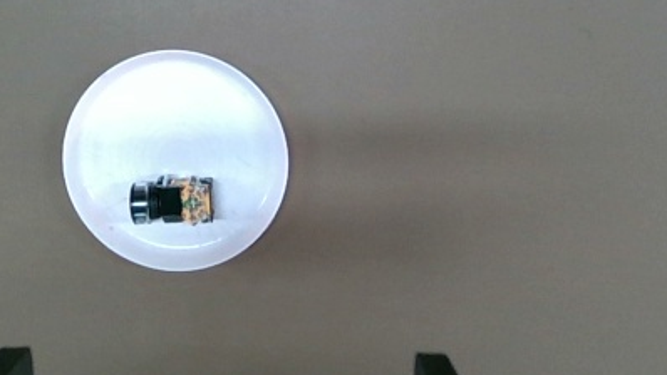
Before I do anything, I need to know how wide the white plate is.
Answer:
18.5 cm
